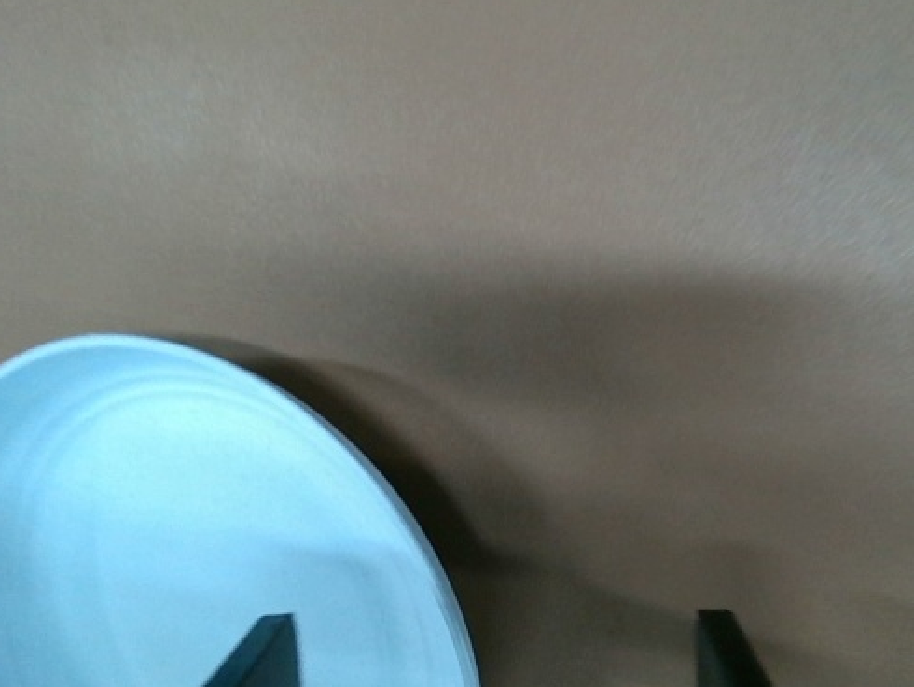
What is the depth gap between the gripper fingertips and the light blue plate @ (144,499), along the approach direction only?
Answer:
69 millimeters
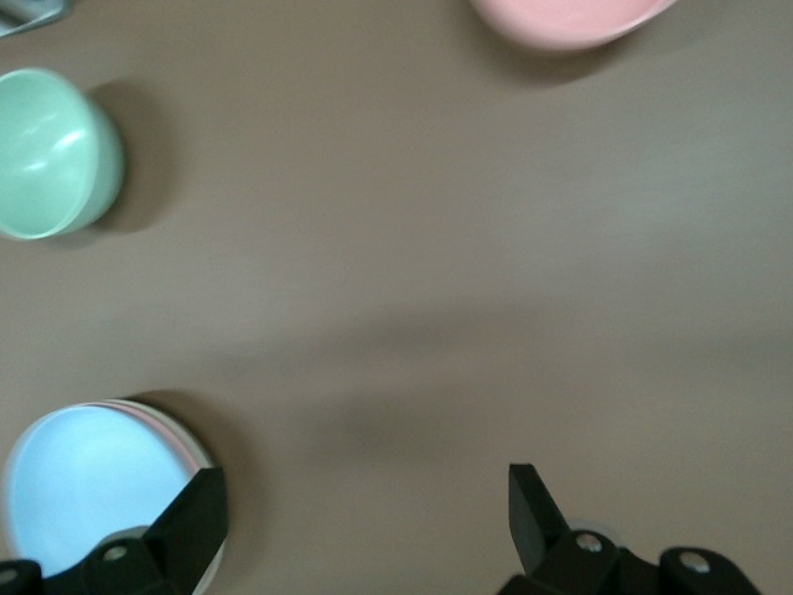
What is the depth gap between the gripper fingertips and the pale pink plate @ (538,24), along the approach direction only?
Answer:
172 millimeters
